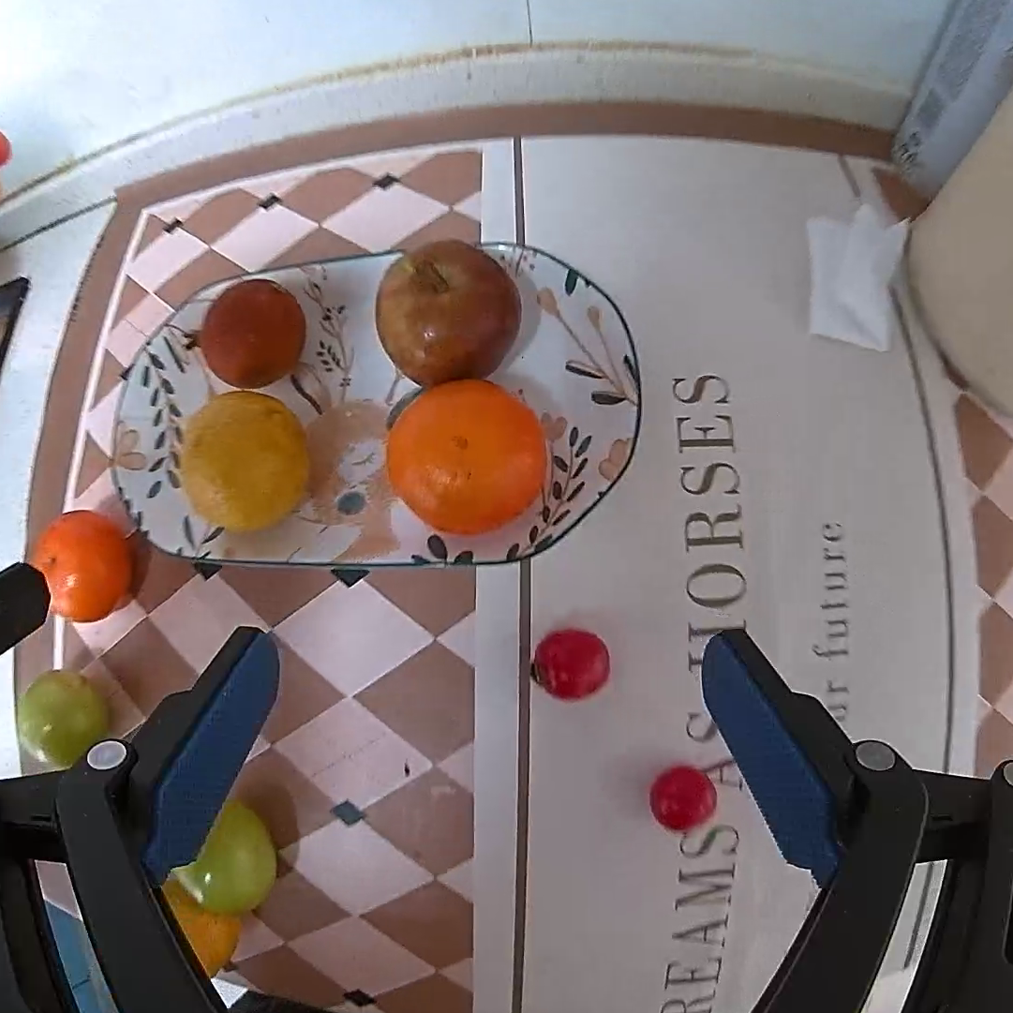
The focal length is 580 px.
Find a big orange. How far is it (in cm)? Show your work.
Pixel: (469, 458)
Edges: (412, 401), (522, 511)
Apparent size = √((522 - 412)² + (511 - 401)²) = 156 px
Real size ≈ 6.1 cm
Depth = focal length × real size / apparent size = 580 × 6.1 / 156 = 22.7 cm
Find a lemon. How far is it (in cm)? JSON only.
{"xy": [245, 462], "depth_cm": 22.6}
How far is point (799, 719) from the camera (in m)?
0.08
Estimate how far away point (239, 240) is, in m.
0.33
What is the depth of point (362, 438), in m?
0.28
